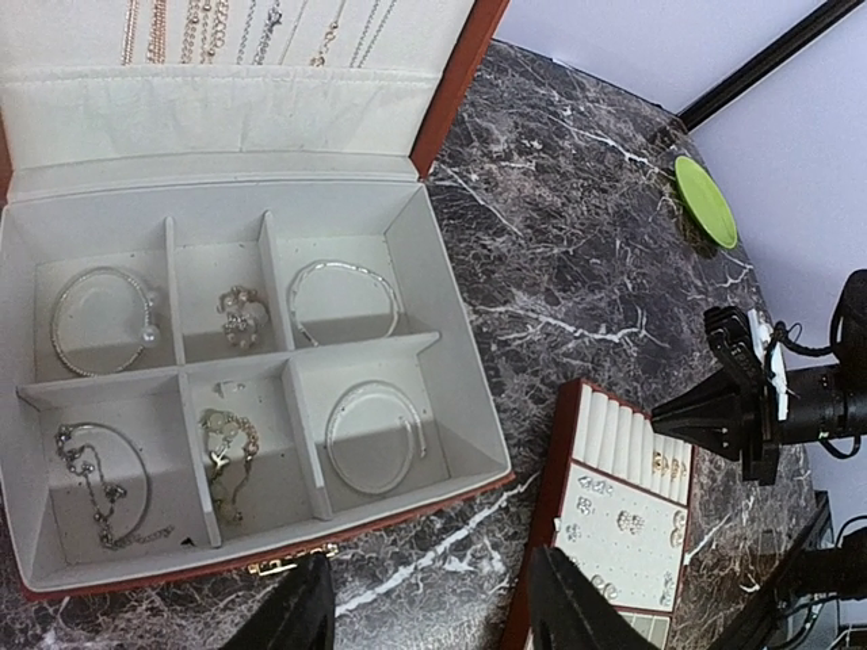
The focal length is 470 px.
Panning which way, right or left, would bring the jewelry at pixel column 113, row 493 through the centre of the view before it exits? left
If you covered the left half of this photo with your hand, would most of the jewelry still be visible? no
